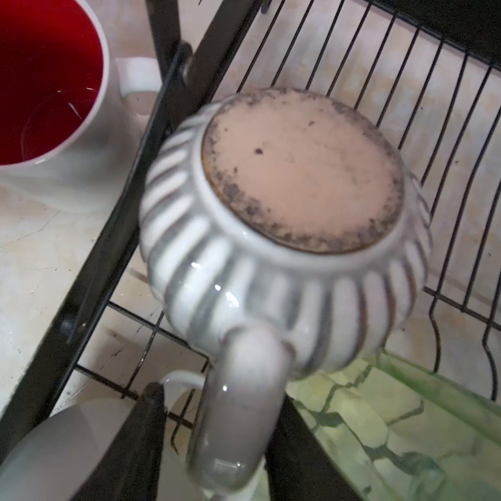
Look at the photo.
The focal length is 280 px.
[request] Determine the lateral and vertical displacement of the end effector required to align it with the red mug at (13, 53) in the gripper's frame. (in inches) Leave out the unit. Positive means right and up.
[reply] (-4.2, 4.2)
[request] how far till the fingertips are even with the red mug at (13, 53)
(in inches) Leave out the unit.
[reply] 4.4
